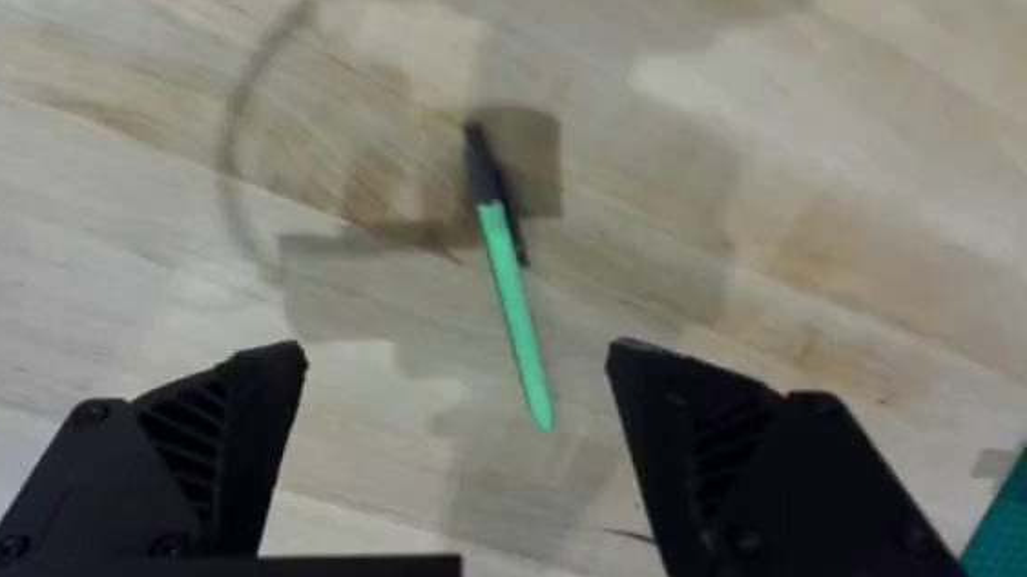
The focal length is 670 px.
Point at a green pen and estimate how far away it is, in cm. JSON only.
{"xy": [486, 183], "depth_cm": 26.4}
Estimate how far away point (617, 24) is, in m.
0.254
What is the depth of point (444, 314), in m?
0.293
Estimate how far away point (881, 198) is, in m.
0.287
